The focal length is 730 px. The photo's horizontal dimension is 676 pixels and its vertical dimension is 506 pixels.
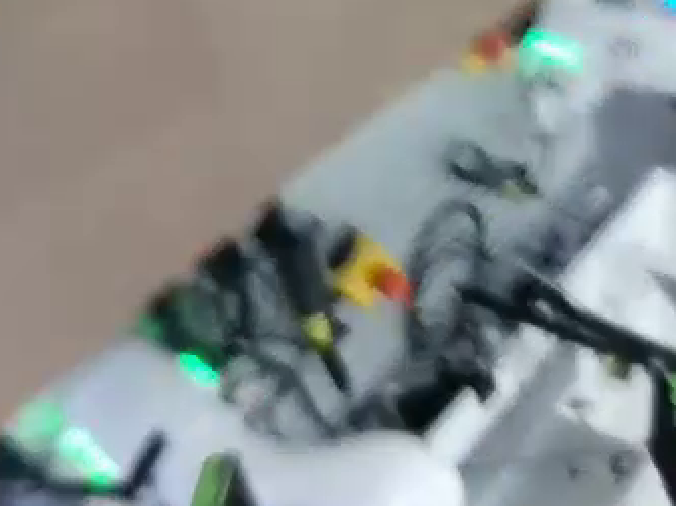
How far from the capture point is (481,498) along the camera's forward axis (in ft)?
4.175

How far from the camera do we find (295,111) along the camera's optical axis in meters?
0.637

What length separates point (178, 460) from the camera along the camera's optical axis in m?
0.638

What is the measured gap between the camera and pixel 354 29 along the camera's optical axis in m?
0.646

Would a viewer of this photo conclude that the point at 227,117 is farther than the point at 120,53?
Yes

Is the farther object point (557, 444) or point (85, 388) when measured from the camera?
point (557, 444)

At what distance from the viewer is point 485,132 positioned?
3.595ft

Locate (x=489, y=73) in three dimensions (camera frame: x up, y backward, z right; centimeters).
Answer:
(26.7, -104.8, 22.3)

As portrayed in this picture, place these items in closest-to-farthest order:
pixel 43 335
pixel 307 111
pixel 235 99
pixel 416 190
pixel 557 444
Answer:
1. pixel 43 335
2. pixel 235 99
3. pixel 307 111
4. pixel 416 190
5. pixel 557 444

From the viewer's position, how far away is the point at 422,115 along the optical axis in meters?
0.983

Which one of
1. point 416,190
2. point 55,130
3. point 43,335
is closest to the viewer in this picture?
point 55,130

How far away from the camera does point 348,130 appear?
0.690 m

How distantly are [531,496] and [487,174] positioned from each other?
62.0 cm

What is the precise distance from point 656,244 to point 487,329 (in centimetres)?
55.3

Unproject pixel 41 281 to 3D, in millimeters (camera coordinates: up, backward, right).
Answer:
(-22, -522, -224)

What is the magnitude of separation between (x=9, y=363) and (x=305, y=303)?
1.411ft

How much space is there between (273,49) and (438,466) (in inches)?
14.30

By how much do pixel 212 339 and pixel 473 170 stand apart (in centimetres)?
48.6

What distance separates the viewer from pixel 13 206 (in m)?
0.484

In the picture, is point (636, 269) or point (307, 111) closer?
point (307, 111)

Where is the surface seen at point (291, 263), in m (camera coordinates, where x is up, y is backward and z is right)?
(-0.012, -0.864, -0.055)

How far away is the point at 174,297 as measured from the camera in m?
0.744

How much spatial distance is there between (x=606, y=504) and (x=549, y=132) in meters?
0.683
